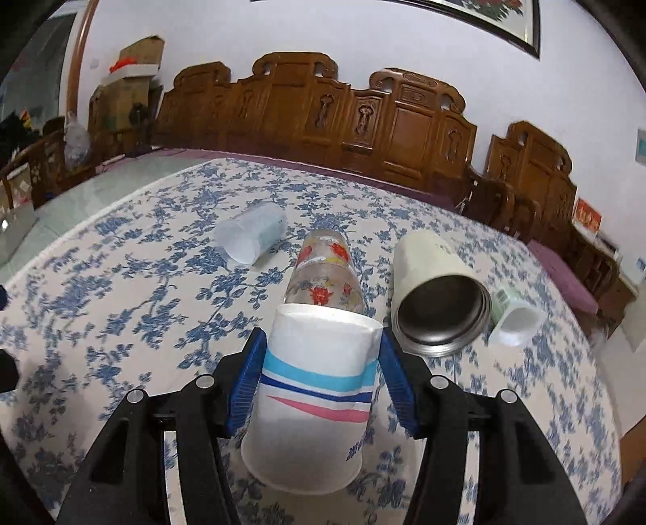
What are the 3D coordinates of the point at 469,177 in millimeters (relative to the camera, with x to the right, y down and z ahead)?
(701, -452, 968)

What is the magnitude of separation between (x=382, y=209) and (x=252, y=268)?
331 mm

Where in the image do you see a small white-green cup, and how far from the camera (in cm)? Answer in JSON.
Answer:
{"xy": [514, 319], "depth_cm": 21.7}

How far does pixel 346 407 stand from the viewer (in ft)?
0.301

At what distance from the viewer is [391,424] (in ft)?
0.511

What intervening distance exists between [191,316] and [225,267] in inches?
3.25

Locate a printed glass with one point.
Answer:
[323, 274]

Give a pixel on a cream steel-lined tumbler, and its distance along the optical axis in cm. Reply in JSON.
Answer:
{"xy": [436, 294], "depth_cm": 21.8}

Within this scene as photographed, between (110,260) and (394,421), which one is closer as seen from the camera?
(394,421)

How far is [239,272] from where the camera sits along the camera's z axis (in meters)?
0.268

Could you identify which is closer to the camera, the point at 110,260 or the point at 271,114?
the point at 110,260

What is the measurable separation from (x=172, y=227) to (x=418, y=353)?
1.188 feet

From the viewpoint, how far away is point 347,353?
9.3 cm

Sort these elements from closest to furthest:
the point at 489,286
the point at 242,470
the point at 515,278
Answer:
the point at 242,470 → the point at 489,286 → the point at 515,278

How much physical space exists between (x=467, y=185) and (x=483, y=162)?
0.274m

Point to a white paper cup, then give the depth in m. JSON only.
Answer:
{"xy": [319, 387], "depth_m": 0.088}

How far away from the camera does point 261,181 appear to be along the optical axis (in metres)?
0.532

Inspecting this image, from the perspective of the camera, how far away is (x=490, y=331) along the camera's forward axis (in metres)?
0.246

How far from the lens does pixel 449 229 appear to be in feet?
1.618

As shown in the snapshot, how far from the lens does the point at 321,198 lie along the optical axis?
494 millimetres

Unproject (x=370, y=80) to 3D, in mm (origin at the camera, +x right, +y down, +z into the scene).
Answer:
(260, -1012, 1010)
